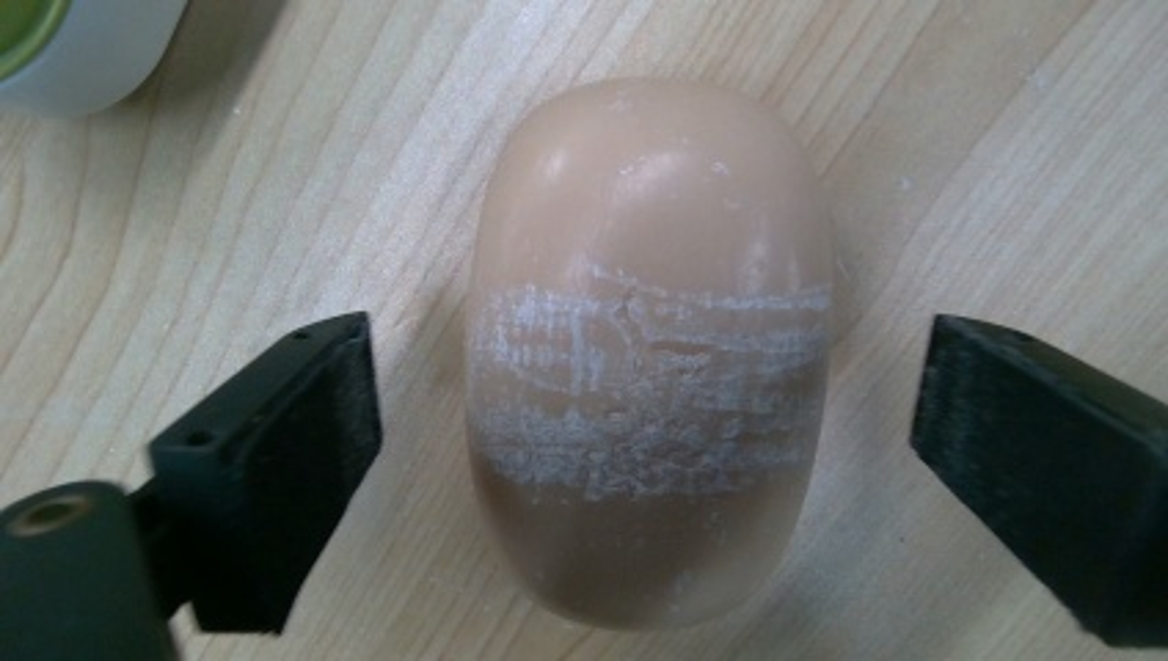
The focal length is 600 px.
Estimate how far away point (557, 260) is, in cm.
7.5
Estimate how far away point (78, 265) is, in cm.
11.0
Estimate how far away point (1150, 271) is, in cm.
10.9
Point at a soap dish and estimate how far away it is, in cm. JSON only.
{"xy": [70, 48], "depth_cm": 7.9}
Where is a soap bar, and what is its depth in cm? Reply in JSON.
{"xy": [648, 342], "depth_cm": 7.5}
